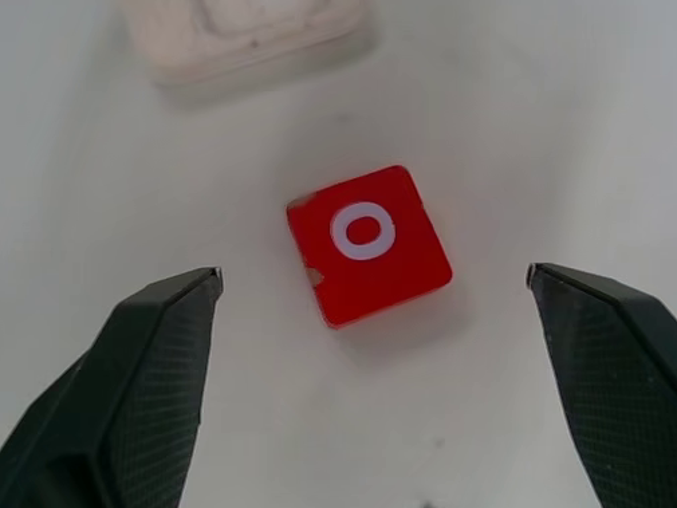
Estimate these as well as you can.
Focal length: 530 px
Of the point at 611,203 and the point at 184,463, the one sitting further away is the point at 611,203.
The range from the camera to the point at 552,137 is 16.3cm.
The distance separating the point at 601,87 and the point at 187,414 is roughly 16.0cm.
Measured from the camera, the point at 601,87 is 16.8cm away.
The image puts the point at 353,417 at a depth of 14.0cm.
